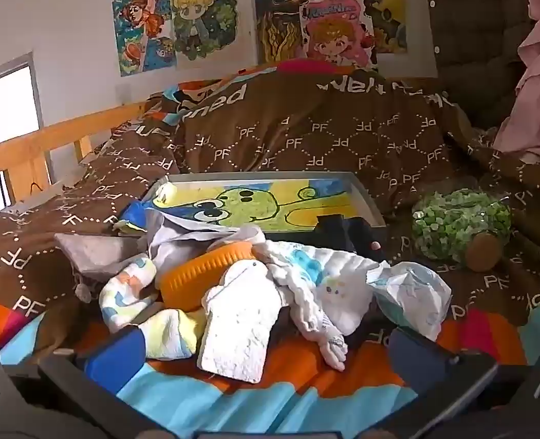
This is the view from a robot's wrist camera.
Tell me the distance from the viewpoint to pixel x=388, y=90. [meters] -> 0.845m.
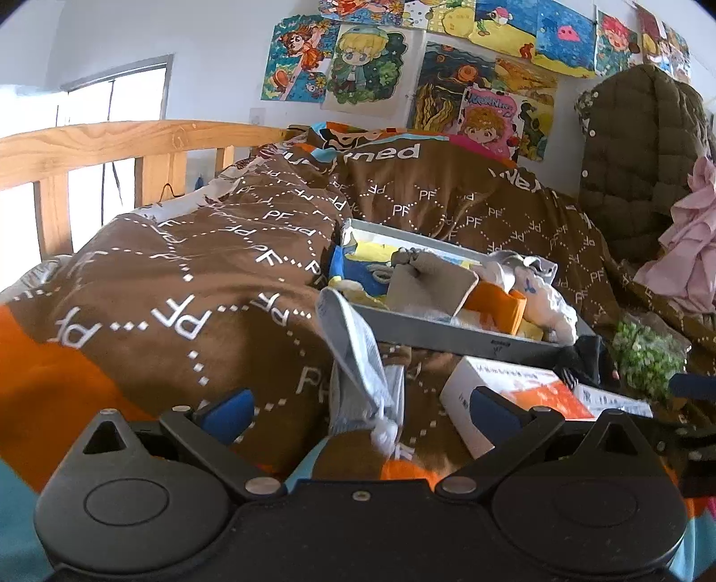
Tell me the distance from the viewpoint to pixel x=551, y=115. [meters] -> 0.941m.
